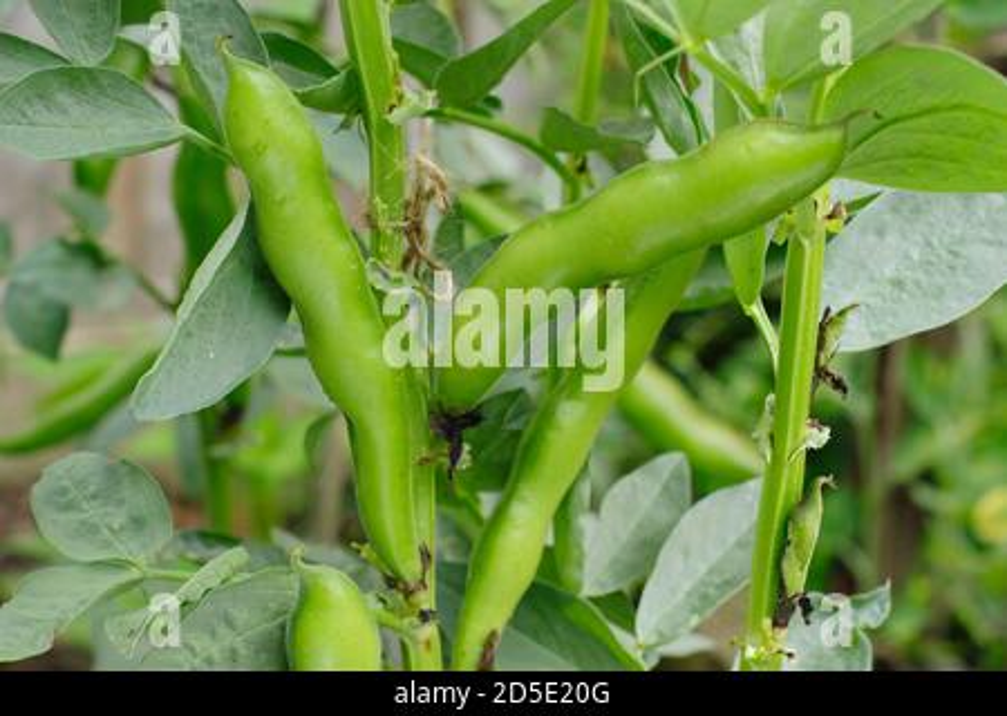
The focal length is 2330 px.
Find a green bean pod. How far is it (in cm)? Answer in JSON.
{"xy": [332, 305], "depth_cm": 60.0}
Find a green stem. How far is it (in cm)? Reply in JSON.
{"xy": [786, 432], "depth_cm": 61.2}
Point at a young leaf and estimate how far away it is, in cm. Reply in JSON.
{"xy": [218, 330], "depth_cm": 58.9}
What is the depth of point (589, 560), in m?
0.742
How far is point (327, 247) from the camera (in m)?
0.599
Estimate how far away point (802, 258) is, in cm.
60.3
